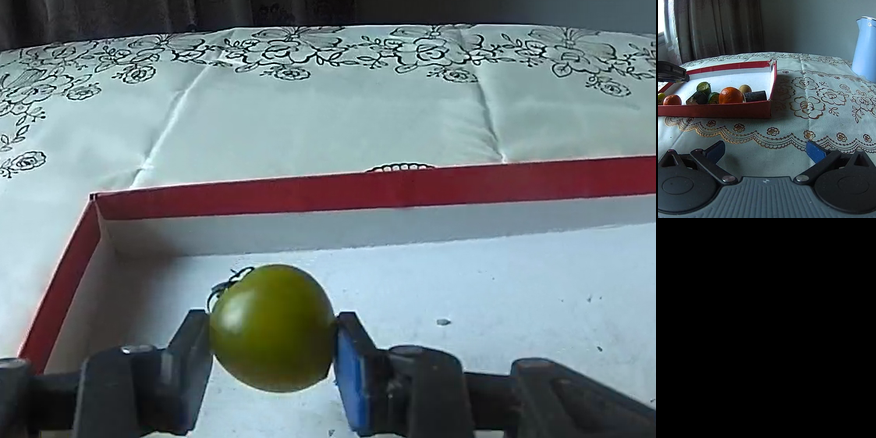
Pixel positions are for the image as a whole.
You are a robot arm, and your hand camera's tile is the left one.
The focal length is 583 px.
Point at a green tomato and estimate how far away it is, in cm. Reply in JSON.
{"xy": [273, 328], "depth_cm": 13.5}
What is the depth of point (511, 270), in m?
0.223
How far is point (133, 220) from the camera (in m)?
0.243
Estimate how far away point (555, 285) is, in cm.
21.4
